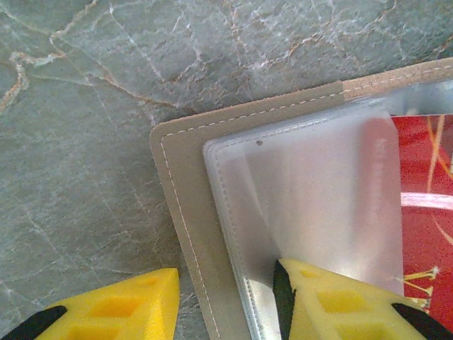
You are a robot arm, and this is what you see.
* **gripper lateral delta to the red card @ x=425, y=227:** Right 3 inches
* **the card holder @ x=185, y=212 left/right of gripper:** Left
